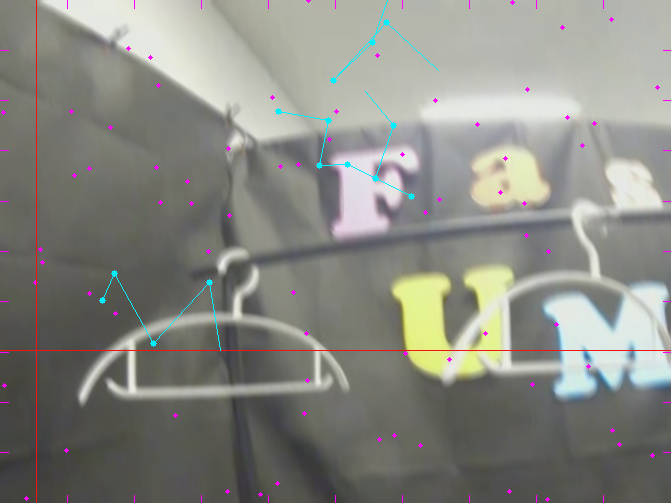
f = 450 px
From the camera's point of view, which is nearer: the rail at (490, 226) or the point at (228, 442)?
rail at (490, 226)

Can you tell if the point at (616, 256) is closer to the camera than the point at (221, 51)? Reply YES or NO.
YES

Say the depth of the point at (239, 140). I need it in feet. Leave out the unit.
5.6

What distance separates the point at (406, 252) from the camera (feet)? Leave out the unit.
4.2

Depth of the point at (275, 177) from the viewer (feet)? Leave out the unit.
4.9

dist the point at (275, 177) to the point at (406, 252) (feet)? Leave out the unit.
1.8

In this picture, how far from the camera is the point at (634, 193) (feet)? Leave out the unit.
3.9

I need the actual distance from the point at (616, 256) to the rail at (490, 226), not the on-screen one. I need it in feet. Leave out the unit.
2.9

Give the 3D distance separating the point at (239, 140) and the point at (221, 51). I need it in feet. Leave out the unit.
3.0

